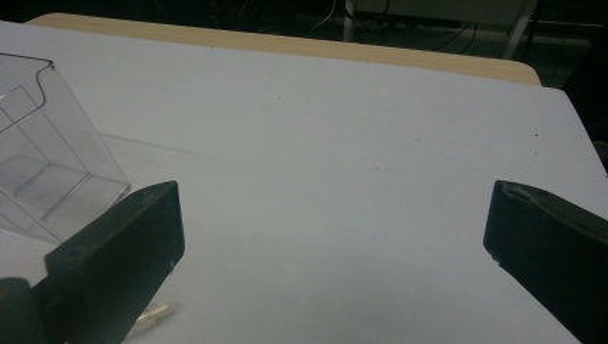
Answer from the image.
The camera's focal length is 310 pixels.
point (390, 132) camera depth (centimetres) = 26.9
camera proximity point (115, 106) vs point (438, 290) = point (438, 290)
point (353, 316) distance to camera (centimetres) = 16.8
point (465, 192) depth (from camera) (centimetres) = 22.2
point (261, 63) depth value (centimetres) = 36.1
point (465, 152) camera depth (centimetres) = 25.0
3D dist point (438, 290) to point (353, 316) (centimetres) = 5.1
